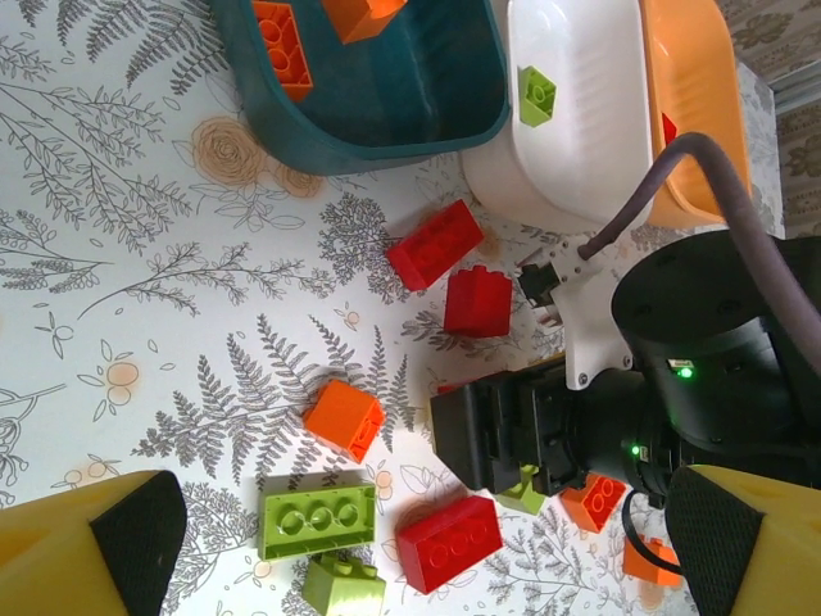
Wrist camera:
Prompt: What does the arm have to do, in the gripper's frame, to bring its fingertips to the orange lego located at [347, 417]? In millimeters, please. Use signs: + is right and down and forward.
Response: (-39, 97, 146)

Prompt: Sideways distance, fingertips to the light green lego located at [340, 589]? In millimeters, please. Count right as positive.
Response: -39

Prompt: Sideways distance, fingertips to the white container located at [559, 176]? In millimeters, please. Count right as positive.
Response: 122

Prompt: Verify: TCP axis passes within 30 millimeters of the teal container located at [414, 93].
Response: nope

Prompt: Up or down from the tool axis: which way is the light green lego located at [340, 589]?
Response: down

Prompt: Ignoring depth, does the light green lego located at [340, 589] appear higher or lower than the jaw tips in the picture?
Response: lower

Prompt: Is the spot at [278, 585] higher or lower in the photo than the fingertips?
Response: lower

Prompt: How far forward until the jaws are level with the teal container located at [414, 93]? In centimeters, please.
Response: 31.2

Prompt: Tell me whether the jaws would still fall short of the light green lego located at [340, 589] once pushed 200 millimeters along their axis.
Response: nope

